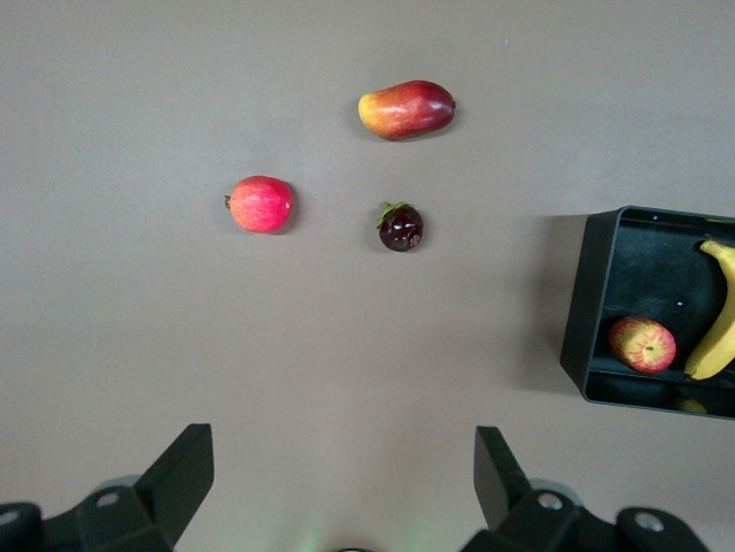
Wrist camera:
### If the robot clears objects from right to left in the image, which does it pick first, the banana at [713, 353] or the small dark fruit at [402, 223]?
the banana

### If this image were projected onto a thin translucent screen, which side of the banana would the small dark fruit at [402, 223] seem to be on, left or right, to someone standing beside the projector?
left

### Is the apple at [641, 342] farther from the right or left edge of the photo?
left

